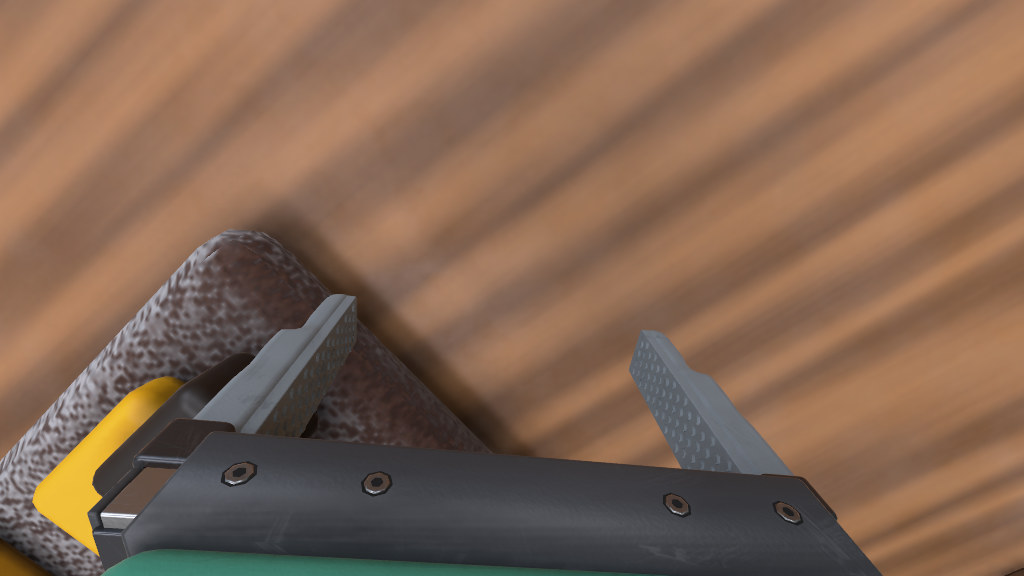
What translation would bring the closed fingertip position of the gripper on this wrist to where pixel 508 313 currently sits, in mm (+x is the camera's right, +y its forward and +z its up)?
(3, 65, 5)

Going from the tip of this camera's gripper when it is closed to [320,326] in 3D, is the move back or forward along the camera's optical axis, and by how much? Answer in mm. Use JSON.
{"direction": "back", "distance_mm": 34}

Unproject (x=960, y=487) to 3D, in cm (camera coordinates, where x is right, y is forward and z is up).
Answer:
(27.0, 24.7, -12.0)

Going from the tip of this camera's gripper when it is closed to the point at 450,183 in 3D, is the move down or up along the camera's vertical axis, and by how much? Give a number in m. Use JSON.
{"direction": "up", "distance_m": 0.072}

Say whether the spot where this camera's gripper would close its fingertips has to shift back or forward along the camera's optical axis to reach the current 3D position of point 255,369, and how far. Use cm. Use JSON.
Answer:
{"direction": "back", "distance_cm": 5.8}

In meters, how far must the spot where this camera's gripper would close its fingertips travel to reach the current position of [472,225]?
0.075

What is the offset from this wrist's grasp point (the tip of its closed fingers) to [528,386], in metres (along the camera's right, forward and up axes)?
(0.014, 0.076, -0.039)

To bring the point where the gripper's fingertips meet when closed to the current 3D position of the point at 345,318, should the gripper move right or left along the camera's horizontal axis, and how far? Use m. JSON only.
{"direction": "left", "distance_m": 0.053}

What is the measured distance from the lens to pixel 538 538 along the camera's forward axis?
0.061 metres

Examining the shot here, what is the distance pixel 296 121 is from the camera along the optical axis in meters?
0.205

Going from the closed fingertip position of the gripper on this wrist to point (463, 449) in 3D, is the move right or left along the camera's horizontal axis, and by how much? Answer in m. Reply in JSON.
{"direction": "left", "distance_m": 0.021}

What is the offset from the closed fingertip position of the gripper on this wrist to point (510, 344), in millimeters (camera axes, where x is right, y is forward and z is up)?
(4, 70, -13)

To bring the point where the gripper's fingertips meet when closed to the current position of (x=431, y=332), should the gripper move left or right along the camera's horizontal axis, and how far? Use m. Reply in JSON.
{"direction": "left", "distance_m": 0.041}

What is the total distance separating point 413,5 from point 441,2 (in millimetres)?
13

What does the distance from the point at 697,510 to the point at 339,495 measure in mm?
59

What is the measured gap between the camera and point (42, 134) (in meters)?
0.212

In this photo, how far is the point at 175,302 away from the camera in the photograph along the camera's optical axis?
0.616 feet

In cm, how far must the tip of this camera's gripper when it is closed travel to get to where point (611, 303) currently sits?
8.5

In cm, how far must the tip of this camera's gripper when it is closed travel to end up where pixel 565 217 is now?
8.1

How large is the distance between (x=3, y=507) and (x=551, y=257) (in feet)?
1.068
